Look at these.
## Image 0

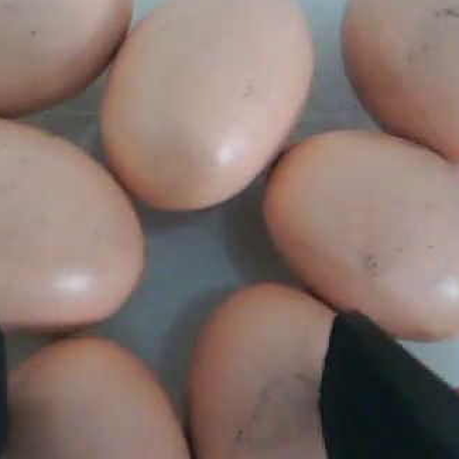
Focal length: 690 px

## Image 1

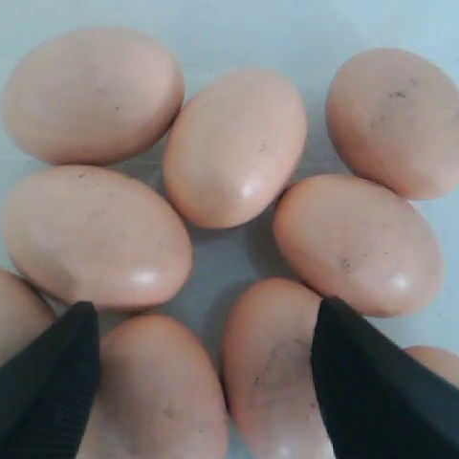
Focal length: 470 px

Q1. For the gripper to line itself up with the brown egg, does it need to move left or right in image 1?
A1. right

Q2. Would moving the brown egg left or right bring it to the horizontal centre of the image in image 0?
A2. left

